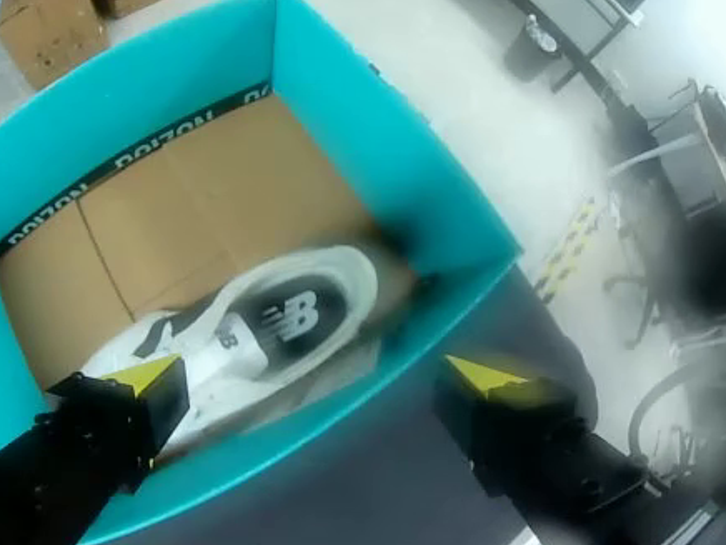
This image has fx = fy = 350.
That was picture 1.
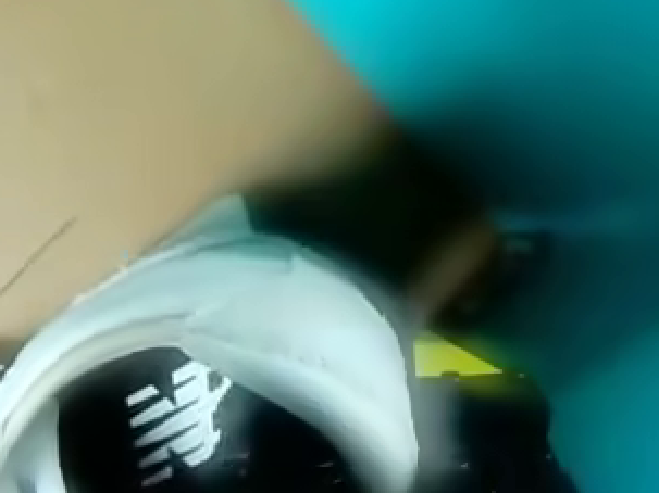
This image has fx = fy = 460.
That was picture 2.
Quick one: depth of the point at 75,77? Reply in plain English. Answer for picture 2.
The distance between the lens and the point at 75,77 is 17.9 centimetres.
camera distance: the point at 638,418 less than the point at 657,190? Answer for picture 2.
Yep
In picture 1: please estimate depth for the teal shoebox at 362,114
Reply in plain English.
Measured from the camera, the teal shoebox at 362,114 is 25.9 centimetres away.
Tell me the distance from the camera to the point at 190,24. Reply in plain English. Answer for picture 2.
From where the picture was taken, the point at 190,24 is about 18.3 centimetres away.
